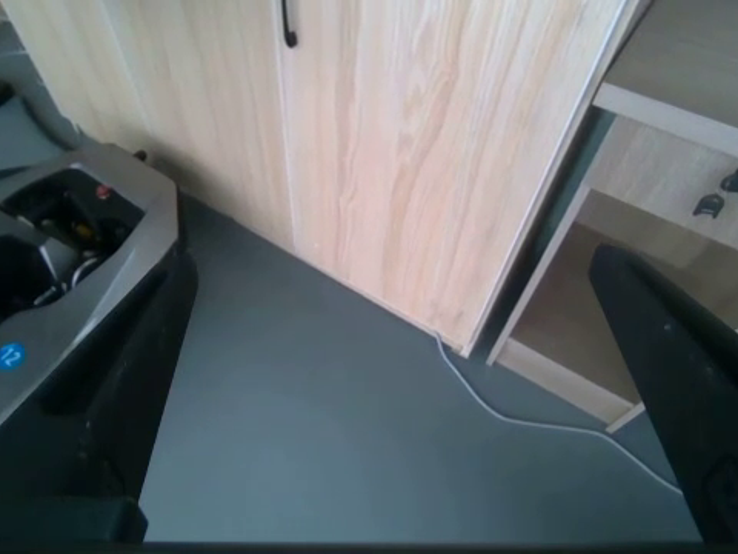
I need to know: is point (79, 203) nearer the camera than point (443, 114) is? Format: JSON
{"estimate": false}
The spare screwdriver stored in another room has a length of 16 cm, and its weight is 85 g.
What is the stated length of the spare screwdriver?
The stated length of the spare screwdriver is 16 cm.
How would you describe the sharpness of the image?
Somewhat soft and slightly blurry
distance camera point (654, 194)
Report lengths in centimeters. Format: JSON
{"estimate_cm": 62.9}
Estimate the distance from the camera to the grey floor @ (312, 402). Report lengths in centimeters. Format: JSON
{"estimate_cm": 101.6}
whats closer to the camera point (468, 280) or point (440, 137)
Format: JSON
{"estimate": "point (440, 137)"}
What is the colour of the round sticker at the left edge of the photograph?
The round sticker is blue.
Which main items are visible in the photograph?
Cabinets, a shelf unit, a cable, gripper jaws and machinery
